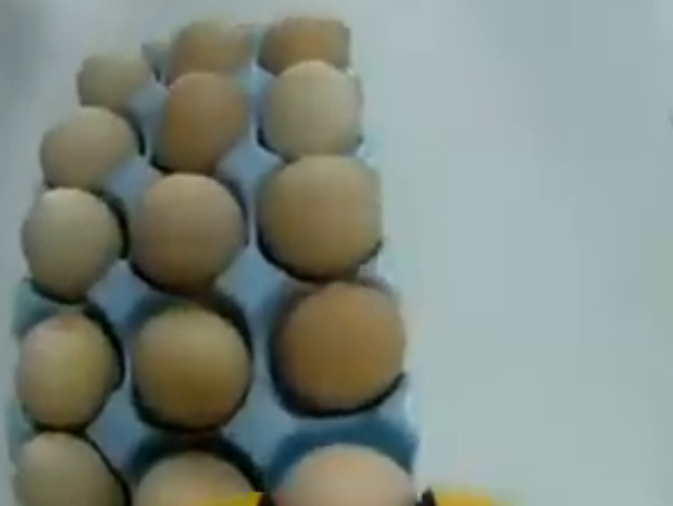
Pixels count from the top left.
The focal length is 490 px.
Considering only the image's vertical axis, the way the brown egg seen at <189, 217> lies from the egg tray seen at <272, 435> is up.
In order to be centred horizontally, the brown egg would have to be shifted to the right.
